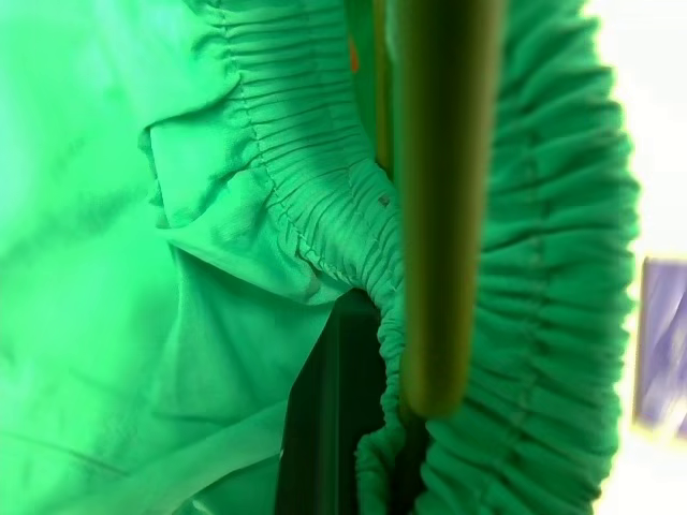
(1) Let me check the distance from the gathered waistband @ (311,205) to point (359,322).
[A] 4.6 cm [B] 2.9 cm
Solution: B
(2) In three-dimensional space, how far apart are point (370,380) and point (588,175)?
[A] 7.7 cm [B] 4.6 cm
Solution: B
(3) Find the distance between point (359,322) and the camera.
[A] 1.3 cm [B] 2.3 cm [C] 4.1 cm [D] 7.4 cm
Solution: D
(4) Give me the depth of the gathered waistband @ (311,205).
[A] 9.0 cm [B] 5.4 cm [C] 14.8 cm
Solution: A
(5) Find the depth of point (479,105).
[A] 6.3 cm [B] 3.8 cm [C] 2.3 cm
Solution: A
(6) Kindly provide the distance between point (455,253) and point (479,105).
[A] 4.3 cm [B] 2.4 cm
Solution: B
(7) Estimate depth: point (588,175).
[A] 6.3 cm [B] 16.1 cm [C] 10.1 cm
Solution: A
